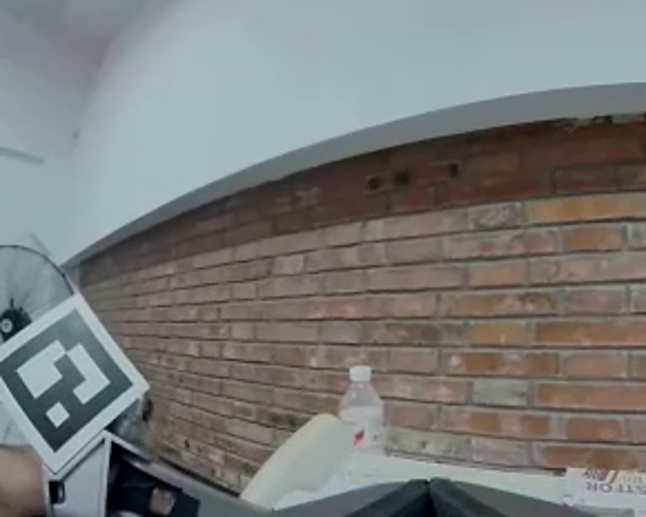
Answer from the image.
[INFO] the point at [243, 259] vs the point at [370, 440] nearer camera: the point at [370, 440]
[INFO] depth at the handset at [299, 457]: 20.9cm
[INFO] the point at [370, 108] compared to the point at [591, 384], nearer: the point at [591, 384]
[INFO] the point at [640, 306] vs the point at [312, 101] farther: the point at [312, 101]
